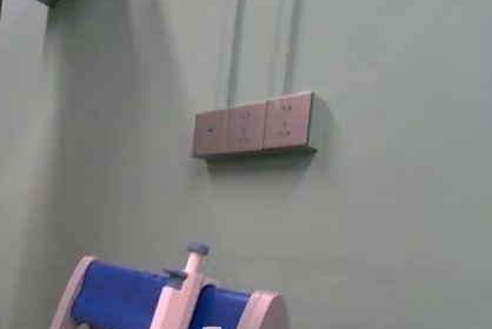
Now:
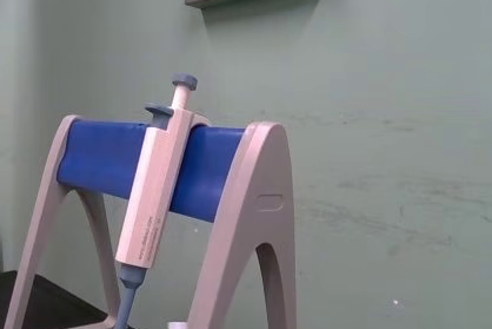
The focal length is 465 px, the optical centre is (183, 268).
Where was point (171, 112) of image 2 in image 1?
[185, 275]
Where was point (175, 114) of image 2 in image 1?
[189, 278]
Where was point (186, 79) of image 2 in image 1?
[200, 248]
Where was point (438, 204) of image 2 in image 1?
out of view
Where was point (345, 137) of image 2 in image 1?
[333, 282]
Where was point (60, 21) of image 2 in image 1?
[77, 157]
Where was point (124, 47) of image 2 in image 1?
[134, 185]
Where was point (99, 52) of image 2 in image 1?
[110, 186]
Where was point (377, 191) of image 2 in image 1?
out of view
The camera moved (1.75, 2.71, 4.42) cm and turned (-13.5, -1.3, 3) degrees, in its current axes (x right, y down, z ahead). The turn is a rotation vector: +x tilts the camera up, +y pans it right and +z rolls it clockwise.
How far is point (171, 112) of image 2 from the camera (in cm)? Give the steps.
Same point in image 1: (185, 275)
Lens distortion: small
Corrected for the turn = (185, 275) rotated by (13.5, 1.3, -3) degrees = (193, 163)
Shift in y = 163 - 112 = 51 px
Pixels from centre = 163 - 268 = -105 px
Depth = (focal length × move down - pixels from centre × move ahead) / shift = (465 × 2.71 - (-105) × 4.42) / 51 = (1260.15 - (-464.1)) / 51 = 1724.25 / 51 = 33.8 cm
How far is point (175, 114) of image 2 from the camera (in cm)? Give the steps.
Same point in image 1: (189, 278)
Lens distortion: small
Corrected for the turn = (189, 278) rotated by (13.5, 1.3, -3) degrees = (197, 166)
Shift in y = 166 - 114 = 52 px
Pixels from centre = 166 - 268 = -102 px
Depth = (focal length × move down - pixels from centre × move ahead) / shift = (465 × 2.71 - (-102) × 4.42) / 52 = (1260.15 - (-450.84)) / 52 = 1710.99 / 52 = 32.9 cm
